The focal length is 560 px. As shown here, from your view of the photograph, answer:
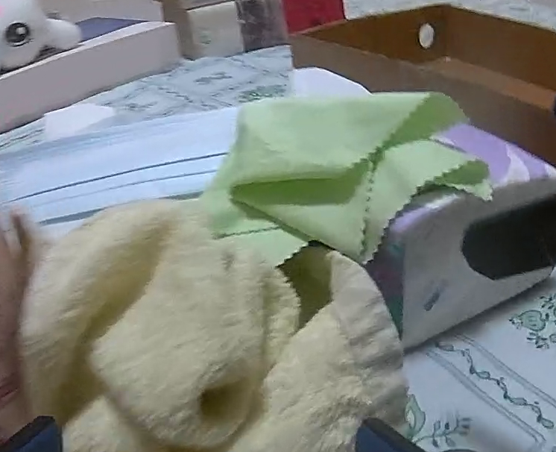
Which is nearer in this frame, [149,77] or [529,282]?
[529,282]

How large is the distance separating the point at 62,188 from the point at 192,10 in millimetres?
468

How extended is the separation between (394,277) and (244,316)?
7.3 cm

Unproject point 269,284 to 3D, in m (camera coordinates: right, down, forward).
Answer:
(-0.003, 0.020, 0.190)

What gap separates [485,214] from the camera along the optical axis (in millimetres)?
212

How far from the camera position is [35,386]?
0.533 ft

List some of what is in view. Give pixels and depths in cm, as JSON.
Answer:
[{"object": "limp yellow towel", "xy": [216, 385], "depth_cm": 15.5}]

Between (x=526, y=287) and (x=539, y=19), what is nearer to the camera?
(x=526, y=287)

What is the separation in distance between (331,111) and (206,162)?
6.6cm

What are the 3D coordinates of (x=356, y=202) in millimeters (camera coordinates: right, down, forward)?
(31, -9, 216)

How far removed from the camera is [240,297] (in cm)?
17.0

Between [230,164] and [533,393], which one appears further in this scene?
[230,164]

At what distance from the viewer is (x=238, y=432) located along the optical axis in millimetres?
161

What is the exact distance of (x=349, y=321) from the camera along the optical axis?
0.177 meters

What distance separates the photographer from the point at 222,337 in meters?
0.154

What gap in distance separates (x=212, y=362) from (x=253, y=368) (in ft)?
0.059

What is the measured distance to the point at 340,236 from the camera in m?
0.215

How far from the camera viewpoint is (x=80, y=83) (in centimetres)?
57.9
